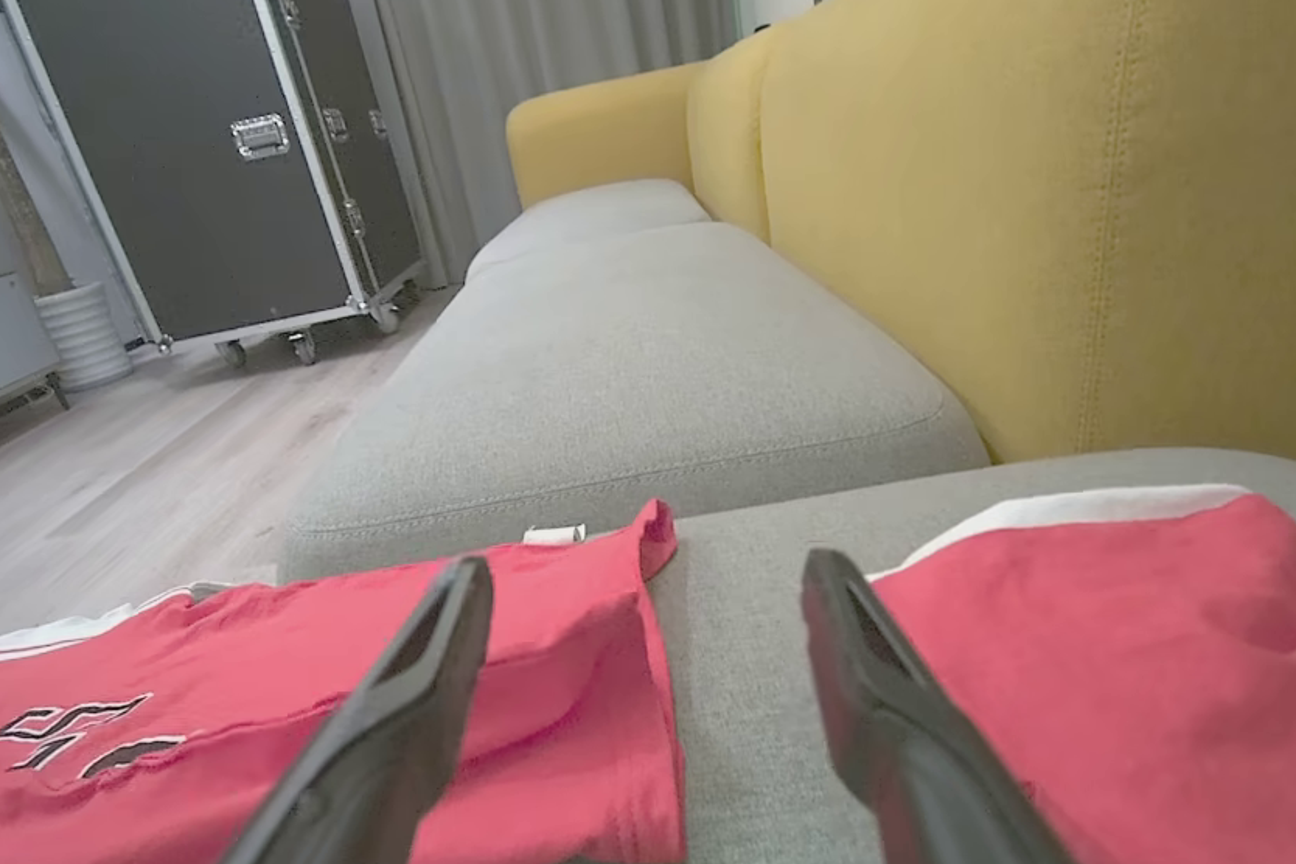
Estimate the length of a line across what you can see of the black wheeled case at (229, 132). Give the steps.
Real size ≈ 103.6 cm
Edge pixels: (80, 177), (374, 90)
Size in pixels = √((374 - 80)² + (177 - 90)²) = 307 px
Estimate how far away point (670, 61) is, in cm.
314.0
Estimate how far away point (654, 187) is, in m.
2.224
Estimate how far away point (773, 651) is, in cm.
27.5
